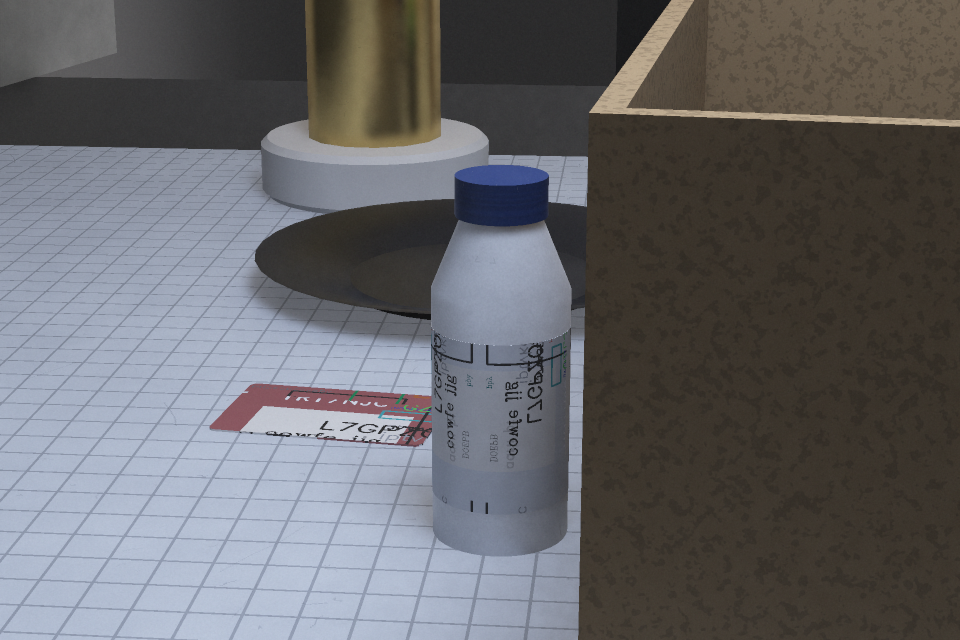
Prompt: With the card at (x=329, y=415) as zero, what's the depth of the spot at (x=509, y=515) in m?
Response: -0.126 metres

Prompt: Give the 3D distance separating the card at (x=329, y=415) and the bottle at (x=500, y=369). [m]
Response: 0.158 metres

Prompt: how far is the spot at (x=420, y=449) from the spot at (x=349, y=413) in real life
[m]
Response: 0.047 metres

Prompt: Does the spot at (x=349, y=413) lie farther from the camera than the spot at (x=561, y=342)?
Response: yes

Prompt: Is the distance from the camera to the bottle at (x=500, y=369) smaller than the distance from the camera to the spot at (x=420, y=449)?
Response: yes

